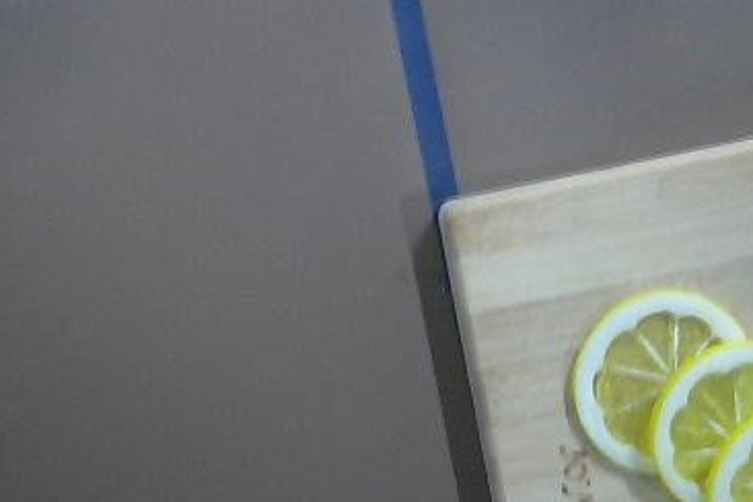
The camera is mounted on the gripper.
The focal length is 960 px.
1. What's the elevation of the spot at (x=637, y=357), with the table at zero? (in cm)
1.8
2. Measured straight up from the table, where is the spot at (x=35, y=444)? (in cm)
0.0
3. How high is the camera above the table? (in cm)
32.0
